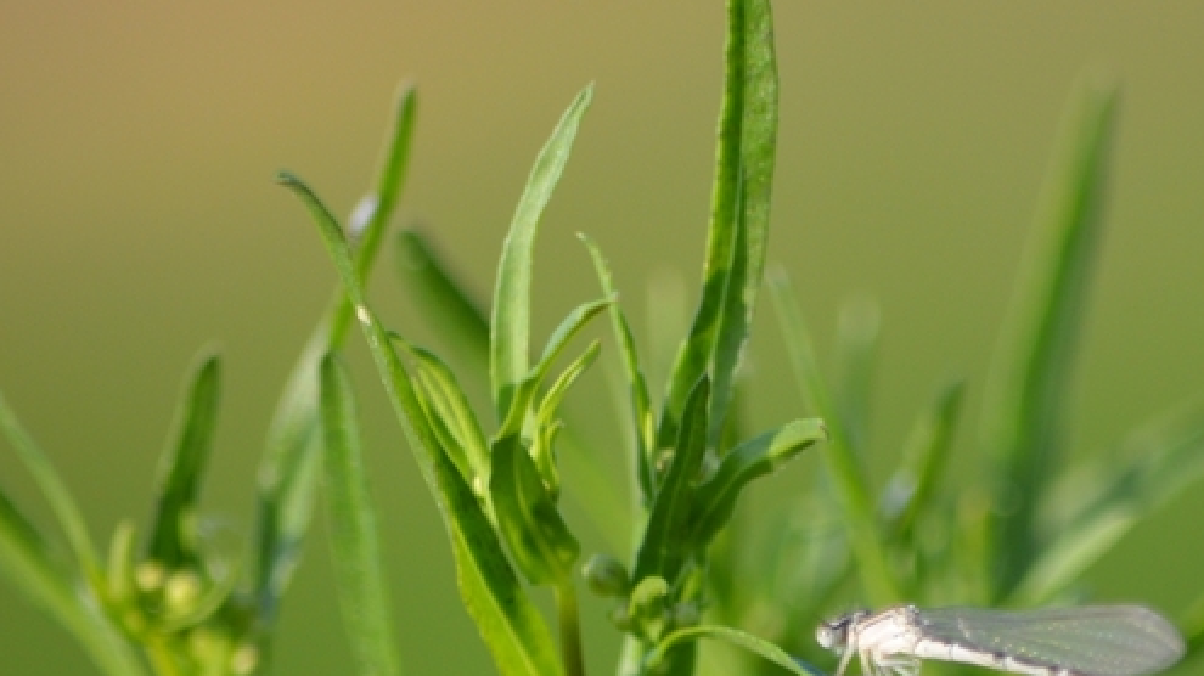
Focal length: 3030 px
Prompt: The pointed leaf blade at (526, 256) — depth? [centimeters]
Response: Approximately 21.4 centimeters.

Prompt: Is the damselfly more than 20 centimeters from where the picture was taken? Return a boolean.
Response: true

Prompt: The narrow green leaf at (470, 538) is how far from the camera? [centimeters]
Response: Estimated at 20.1 centimeters.

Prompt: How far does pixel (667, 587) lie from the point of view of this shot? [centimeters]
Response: Depth: 21.0 centimeters.

